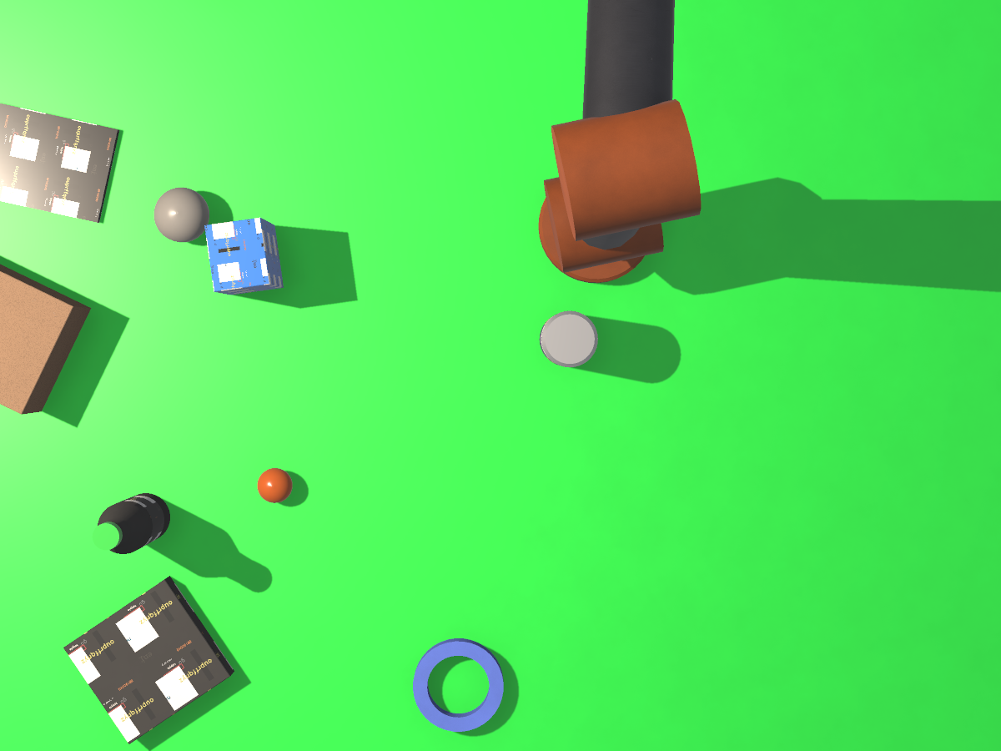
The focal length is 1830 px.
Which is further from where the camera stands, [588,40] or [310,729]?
[310,729]

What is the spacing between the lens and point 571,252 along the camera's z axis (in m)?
2.042

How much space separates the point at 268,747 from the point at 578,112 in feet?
2.866

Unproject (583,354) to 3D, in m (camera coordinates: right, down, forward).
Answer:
(0.097, -0.025, 2.142)

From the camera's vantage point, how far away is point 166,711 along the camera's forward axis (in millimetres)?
2235

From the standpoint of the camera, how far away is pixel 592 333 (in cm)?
214.2

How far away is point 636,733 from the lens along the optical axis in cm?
227.2

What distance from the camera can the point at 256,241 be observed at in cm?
212.6

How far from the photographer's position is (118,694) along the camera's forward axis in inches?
87.98

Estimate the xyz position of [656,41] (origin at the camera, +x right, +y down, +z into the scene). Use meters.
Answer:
(0.144, -0.308, 1.690)

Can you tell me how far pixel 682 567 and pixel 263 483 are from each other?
0.526 m

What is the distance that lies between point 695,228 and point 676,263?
1.94 inches

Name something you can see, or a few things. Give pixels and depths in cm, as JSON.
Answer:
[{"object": "ball", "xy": [274, 485], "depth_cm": 222.4}, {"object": "bottle", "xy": [132, 523], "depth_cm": 209.9}]

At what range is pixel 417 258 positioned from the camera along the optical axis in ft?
7.422

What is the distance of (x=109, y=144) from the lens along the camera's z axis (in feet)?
7.379

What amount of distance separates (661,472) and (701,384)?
0.120 meters
